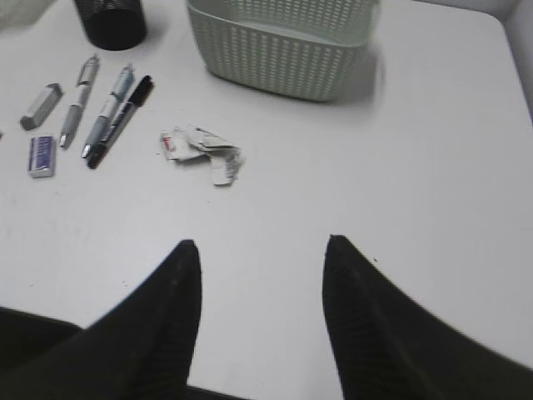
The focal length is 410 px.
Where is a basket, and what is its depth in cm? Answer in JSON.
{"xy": [289, 47], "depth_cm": 42.0}
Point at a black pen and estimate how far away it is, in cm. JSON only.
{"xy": [141, 92], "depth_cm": 46.8}
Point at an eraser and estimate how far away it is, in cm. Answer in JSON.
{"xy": [42, 164], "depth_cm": 39.7}
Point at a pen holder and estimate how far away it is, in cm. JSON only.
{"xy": [113, 24], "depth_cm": 48.8}
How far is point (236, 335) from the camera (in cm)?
33.3
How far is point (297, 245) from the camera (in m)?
0.381
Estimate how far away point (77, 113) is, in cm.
43.9
